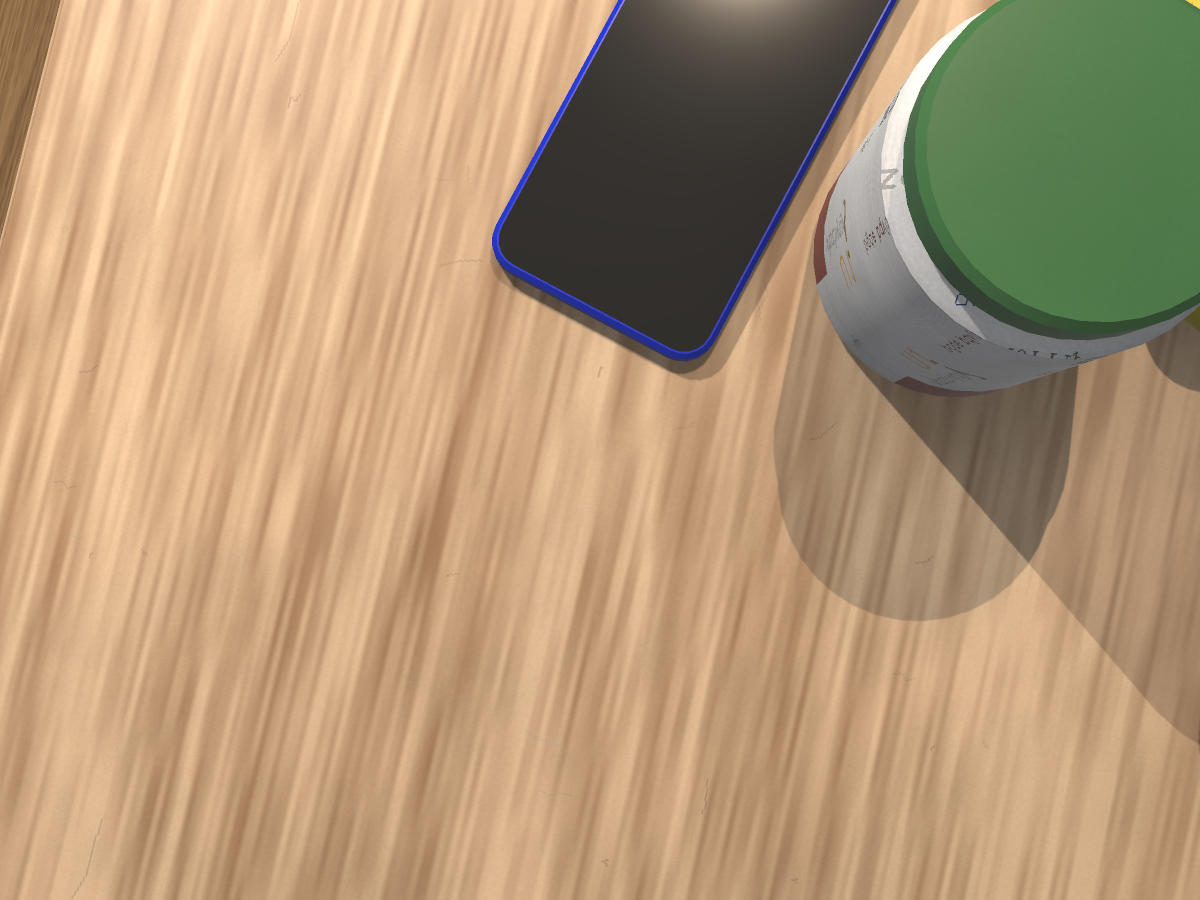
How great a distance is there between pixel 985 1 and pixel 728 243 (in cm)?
10.6

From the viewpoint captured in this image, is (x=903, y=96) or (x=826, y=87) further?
(x=826, y=87)

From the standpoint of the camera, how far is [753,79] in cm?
39.3

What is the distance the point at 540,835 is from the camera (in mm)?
390

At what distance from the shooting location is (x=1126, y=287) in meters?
0.278

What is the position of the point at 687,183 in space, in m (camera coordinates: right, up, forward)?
(0.025, 0.076, 0.391)

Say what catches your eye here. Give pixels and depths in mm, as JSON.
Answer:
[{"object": "jar", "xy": [1022, 198], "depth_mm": 279}]

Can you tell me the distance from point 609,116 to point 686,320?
0.062 m

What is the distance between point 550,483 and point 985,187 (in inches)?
6.35

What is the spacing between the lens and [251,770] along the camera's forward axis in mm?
391

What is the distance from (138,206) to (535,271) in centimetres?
11.7

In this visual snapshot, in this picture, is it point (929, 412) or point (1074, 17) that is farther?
point (929, 412)

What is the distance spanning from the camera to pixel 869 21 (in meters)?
0.394

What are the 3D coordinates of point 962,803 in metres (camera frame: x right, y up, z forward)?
(0.103, -0.100, 0.391)

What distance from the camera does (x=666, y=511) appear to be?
0.395 meters

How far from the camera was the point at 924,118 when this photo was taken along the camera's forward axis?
0.920 ft

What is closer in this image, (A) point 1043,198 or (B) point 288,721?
(A) point 1043,198

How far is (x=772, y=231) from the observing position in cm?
39.2
